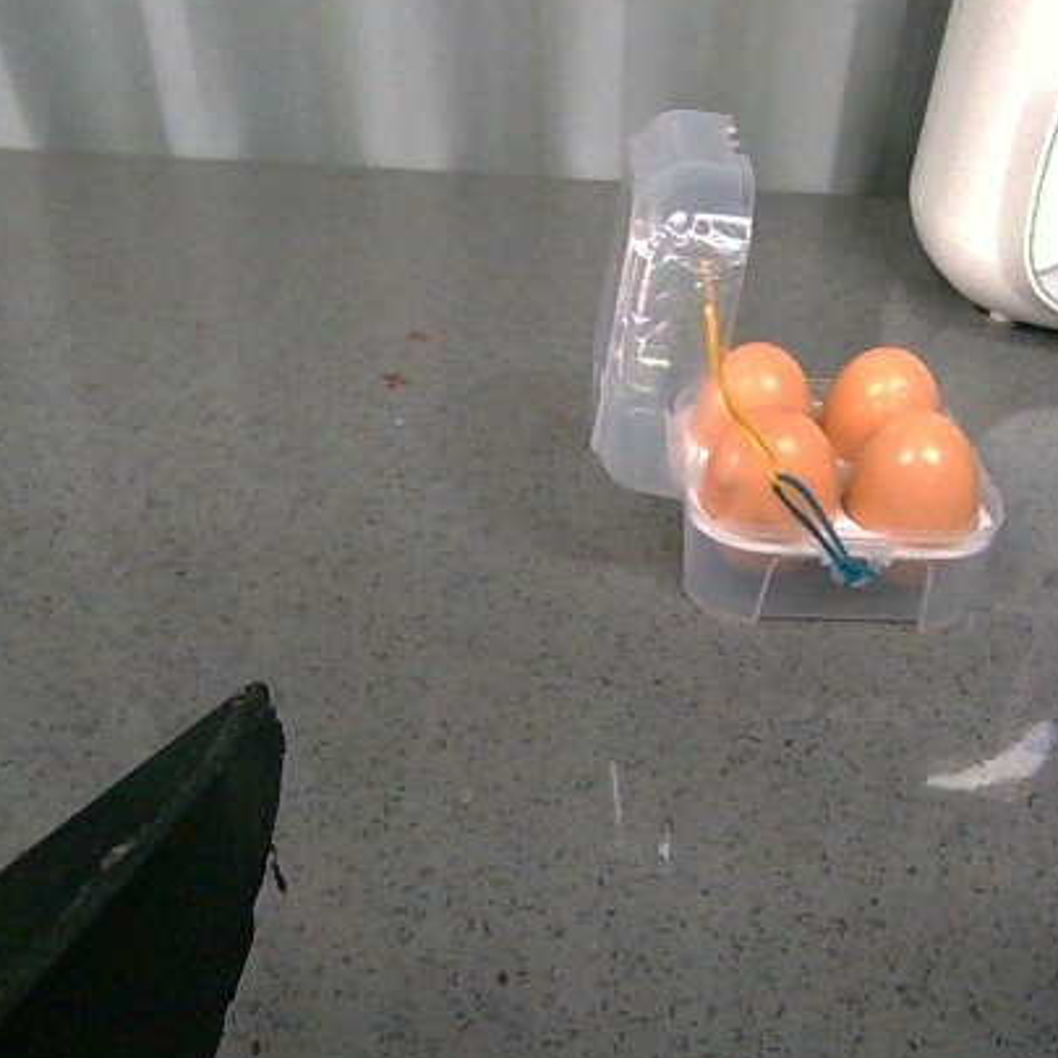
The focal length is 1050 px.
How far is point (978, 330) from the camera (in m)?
0.55
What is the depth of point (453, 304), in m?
0.54
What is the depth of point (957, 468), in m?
0.32
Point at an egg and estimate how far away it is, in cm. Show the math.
Location: (913, 481)
Endpoints: (850, 475), (980, 475)
Size in pixels = 980 - 850 = 130 px
Real size: about 3.9 cm
Depth = focal length * real size / size in pixels = 1050 * 3.9 / 130 = 31.5 cm
